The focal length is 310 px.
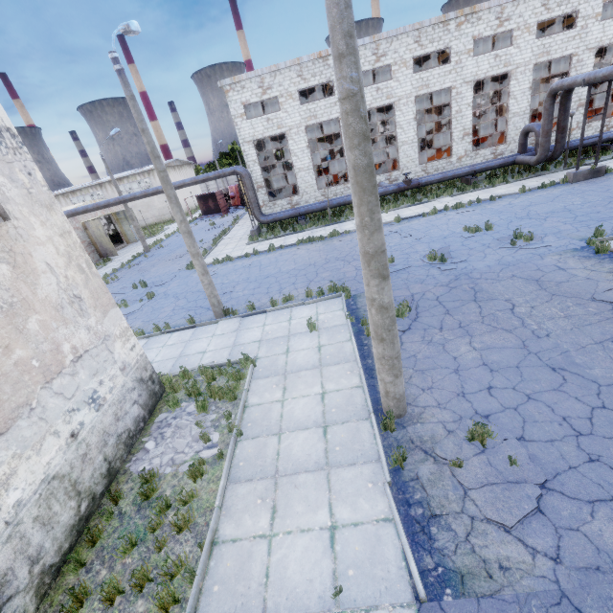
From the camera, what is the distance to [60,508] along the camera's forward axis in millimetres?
5434

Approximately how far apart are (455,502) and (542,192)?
19513 millimetres

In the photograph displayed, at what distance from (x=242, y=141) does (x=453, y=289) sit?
2286cm

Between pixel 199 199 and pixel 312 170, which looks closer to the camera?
pixel 312 170

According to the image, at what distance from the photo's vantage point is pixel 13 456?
4.88 meters

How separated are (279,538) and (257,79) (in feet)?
94.5

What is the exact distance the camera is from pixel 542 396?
238 inches

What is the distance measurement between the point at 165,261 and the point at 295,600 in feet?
80.3

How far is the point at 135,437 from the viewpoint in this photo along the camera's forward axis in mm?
7543

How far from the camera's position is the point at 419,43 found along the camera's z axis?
22906mm

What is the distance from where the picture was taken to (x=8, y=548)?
456 cm

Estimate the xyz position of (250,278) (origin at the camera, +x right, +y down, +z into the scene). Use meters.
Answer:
(-2.98, -1.50, 16.30)

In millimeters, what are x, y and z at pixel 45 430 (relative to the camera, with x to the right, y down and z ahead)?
(-4640, 2205, 5449)

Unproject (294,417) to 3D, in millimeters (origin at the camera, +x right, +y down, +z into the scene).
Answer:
(-275, 2545, 7051)

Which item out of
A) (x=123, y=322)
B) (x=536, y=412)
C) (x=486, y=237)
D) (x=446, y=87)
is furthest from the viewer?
(x=446, y=87)

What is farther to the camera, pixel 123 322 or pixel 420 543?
pixel 123 322

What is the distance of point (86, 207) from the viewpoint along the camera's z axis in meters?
24.0

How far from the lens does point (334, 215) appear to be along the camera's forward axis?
24.6 m

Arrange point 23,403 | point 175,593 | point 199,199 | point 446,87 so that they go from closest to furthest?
1. point 175,593
2. point 23,403
3. point 446,87
4. point 199,199

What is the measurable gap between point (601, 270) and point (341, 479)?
10.1 m

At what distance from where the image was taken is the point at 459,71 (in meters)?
23.7

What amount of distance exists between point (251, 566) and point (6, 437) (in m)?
4.33
